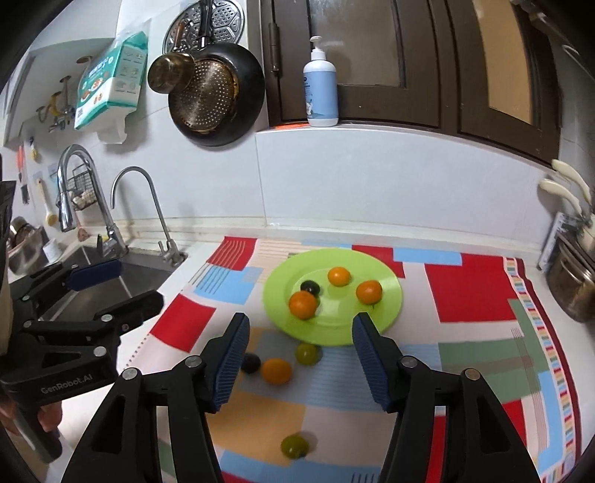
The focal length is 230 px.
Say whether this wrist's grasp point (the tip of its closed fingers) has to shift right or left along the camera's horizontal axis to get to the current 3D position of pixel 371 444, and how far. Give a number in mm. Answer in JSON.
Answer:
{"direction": "right", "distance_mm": 71}

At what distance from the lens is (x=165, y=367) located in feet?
0.82

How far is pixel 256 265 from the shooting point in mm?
443

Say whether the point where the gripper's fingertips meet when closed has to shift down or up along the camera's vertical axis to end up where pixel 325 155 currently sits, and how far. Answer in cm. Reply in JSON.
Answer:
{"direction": "up", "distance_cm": 21.8}

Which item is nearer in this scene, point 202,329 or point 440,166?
point 202,329

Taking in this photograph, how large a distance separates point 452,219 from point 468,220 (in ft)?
0.14

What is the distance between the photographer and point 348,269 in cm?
39.9

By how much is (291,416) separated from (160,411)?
16.5cm

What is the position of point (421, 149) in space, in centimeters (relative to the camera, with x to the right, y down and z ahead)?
(21.4, -18.7, 33.3)

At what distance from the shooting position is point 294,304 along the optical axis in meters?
0.31

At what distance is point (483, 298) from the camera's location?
310mm

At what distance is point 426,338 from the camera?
271 millimetres

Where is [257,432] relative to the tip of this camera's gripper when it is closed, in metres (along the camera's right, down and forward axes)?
(-0.047, 0.152, 0.059)

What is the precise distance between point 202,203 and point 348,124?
0.37 m

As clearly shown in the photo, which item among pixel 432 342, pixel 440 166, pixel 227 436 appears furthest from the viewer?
pixel 440 166

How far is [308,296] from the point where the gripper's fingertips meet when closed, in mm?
184

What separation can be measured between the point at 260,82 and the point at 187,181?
0.28m

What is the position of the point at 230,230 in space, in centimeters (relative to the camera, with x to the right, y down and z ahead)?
(-16.4, -5.8, 51.0)

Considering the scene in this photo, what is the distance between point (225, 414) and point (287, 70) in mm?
580

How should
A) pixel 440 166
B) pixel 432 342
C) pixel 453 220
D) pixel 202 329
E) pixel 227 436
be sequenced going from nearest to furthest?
pixel 227 436
pixel 432 342
pixel 202 329
pixel 440 166
pixel 453 220

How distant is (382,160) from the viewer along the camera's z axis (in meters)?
0.36

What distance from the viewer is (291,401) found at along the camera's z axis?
0.22m

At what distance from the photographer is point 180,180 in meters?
0.48

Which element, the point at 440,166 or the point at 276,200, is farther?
the point at 276,200

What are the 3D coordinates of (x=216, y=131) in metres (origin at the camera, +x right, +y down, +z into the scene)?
(-0.158, -0.232, 0.364)

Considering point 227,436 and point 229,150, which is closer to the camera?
point 227,436

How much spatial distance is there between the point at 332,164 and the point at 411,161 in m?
0.15
